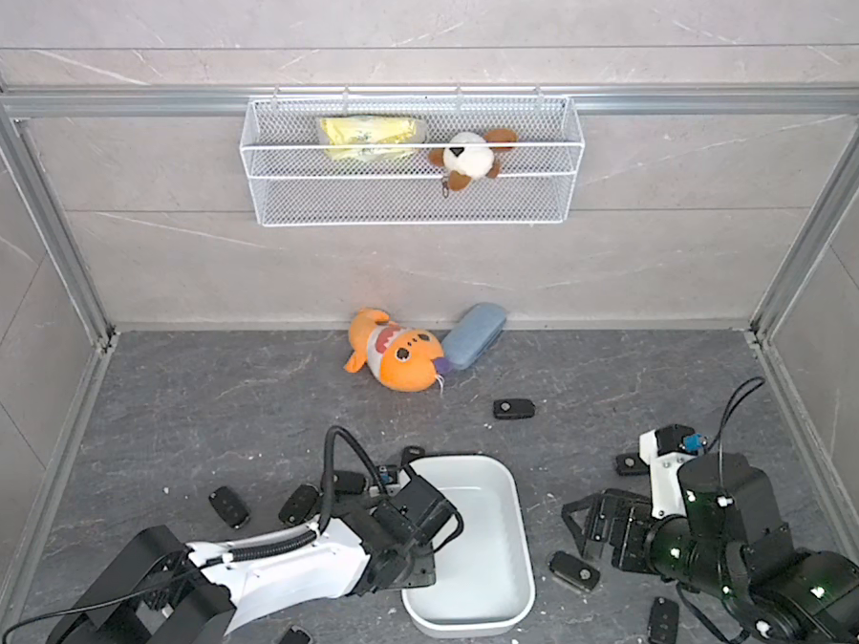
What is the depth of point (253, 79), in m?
0.923
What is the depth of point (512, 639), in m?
0.877
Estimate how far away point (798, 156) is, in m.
1.017
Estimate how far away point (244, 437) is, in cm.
109.7
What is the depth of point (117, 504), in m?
1.012
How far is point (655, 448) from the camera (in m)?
0.693
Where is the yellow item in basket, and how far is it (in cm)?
(344, 138), 85.6 cm
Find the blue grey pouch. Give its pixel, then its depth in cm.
(478, 329), 119.7 cm
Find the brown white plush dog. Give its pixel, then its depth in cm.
(468, 155), 87.2 cm
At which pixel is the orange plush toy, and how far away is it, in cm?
(398, 357), 107.4 cm
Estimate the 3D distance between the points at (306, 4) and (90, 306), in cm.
63.8
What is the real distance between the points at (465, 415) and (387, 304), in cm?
26.5
